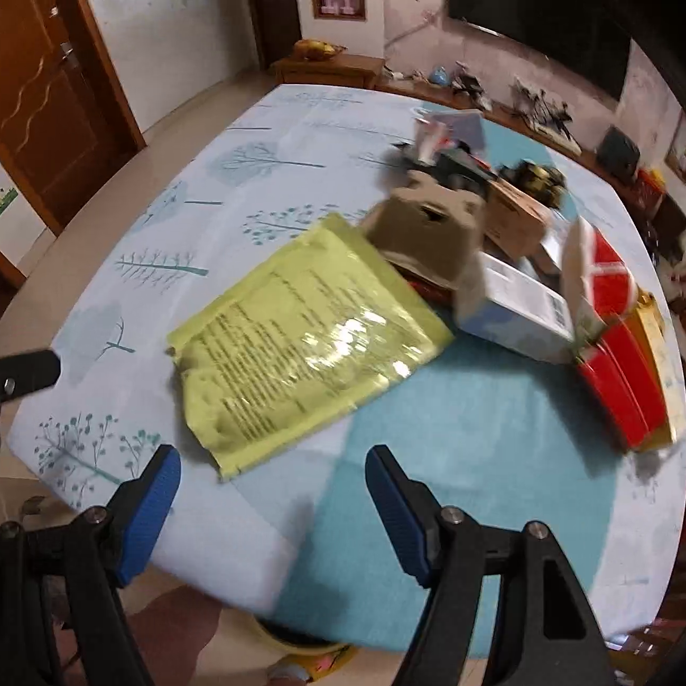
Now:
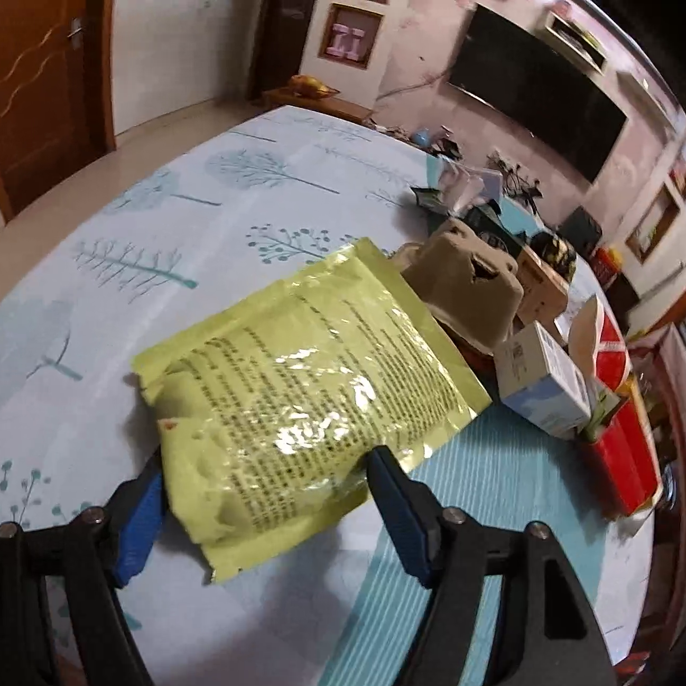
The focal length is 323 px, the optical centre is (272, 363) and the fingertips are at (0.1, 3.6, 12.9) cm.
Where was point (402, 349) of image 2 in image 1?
[358, 301]
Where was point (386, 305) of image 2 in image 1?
[347, 266]
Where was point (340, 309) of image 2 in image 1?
[305, 278]
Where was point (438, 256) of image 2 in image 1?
[392, 210]
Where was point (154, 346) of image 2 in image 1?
[181, 325]
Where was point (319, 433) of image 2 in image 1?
[285, 370]
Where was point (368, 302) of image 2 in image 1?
[329, 267]
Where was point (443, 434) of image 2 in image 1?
[403, 366]
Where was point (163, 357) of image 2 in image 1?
[187, 333]
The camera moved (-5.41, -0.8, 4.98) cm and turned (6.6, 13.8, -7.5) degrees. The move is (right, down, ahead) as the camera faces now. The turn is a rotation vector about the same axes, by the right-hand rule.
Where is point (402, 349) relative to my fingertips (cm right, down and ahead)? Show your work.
Same point in image 1: (358, 301)
Lens distortion: small
With the camera's turn undone = (358, 301) rotated by (-6.6, -13.8, 7.5) degrees = (282, 347)
Shift in x = 282 - 402 = -120 px
Pixels from centre = 282 - 272 = 10 px
Depth = (focal length · move right - pixels from centre · move ahead) / shift = (323 · (-5.41) - 10 · 4.98) / (-120) = (-1747.43 - 49.8) / (-120) = -1797.23 / (-120) = 15.0 cm
Right of the camera ≈ 6.4 cm
Down from the camera ≈ -0.7 cm
Offset = (right, down, depth) - fingertips = (6.4, -0.7, 15.0) - (0.1, 3.6, 12.9) = (6.3, -4.3, 2.1) cm
If I closed now, would that point be between the fingertips? no
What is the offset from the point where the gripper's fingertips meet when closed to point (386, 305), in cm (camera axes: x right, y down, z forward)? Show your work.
Same point in image 1: (347, 266)
Lens distortion: small
With the camera's turn undone = (347, 266) rotated by (-6.6, -13.8, 7.5) degrees = (276, 313)
Shift in x = 276 - 386 = -110 px
Pixels from centre = 276 - 272 = 4 px
Depth = (focal length · move right - pixels from centre · move ahead) / shift = (323 · (-5.41) - 4 · 4.98) / (-110) = (-1747.43 - 19.92) / (-110) = -1767.35 / (-110) = 16.1 cm
Right of the camera ≈ 6.0 cm
Down from the camera ≈ -3.1 cm
Offset = (right, down, depth) - fingertips = (6.0, -3.1, 16.1) - (0.1, 3.6, 12.9) = (5.9, -6.7, 3.2) cm
If I closed now, would that point be between the fingertips? no
